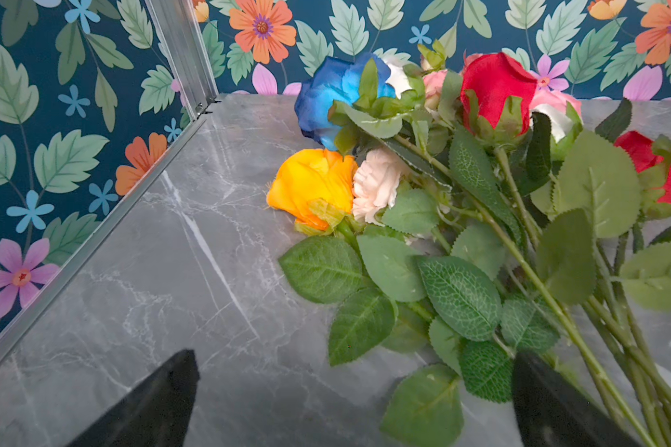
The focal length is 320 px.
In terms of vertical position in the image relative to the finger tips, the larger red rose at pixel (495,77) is further up.
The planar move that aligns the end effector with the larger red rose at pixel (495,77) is 93 millimeters right and 50 millimeters up.
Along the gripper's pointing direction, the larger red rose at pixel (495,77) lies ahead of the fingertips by 164 millimeters.
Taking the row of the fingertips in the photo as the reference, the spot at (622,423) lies below it.
